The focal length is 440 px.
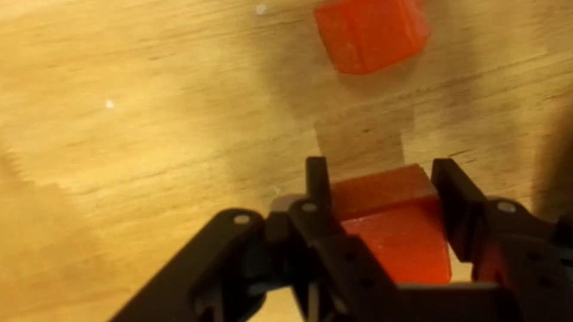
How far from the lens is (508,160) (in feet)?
0.702

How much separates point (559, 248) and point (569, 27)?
121 mm

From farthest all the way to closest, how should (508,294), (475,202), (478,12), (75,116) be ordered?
(75,116) > (478,12) > (475,202) > (508,294)

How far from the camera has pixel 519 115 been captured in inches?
8.02

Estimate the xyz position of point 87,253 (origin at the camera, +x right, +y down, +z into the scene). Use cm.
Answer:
(-10.9, 5.1, 24.7)

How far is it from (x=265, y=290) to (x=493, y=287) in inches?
2.28

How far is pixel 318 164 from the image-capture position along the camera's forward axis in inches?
6.14

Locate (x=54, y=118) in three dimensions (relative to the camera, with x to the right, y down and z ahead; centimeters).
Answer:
(-11.0, -2.0, 21.4)

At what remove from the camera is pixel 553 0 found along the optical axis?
0.182m

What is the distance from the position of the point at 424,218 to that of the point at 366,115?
7.5 cm

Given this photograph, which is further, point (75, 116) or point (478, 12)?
point (75, 116)

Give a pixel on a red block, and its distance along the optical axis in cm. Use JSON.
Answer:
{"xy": [402, 240], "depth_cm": 14.6}

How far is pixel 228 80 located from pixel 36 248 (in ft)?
0.475

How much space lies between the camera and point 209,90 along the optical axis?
0.672 feet

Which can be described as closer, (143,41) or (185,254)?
(185,254)

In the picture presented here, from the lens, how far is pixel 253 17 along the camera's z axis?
0.624 ft

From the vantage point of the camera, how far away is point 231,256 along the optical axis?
0.341 ft

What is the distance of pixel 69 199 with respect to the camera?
233 mm
